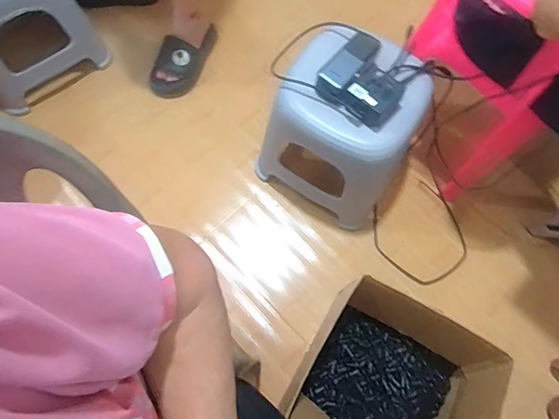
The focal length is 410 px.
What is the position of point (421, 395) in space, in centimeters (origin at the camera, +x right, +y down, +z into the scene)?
(28.2, 37.0, 80.9)

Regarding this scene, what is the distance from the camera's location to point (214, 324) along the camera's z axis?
362 millimetres

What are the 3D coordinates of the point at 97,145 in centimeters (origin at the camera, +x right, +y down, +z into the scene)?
(-47.4, -16.5, 105.8)

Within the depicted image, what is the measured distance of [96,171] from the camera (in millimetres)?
427

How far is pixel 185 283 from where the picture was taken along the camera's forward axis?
0.34 m

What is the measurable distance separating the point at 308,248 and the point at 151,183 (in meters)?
0.43

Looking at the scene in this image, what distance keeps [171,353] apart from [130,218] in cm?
12.2

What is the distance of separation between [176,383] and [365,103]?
1.778 ft

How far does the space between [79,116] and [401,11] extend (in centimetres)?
97.0

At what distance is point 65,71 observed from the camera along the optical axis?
41.95 inches

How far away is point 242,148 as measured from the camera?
1066 millimetres

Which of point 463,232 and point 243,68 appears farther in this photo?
point 243,68

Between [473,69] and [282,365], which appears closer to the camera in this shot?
[473,69]

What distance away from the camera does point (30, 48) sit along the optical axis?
0.97 m

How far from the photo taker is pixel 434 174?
102.2 centimetres

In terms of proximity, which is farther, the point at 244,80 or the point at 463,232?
the point at 244,80

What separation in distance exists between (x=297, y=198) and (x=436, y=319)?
439mm

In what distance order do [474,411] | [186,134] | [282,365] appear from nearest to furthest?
[474,411] → [282,365] → [186,134]

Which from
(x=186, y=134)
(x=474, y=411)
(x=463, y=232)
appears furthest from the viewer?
(x=186, y=134)

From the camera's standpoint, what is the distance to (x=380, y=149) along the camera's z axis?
2.408ft

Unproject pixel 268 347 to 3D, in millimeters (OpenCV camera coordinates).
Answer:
(-25, 306, 905)

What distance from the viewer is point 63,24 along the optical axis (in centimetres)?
96.7

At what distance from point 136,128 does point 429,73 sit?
739mm
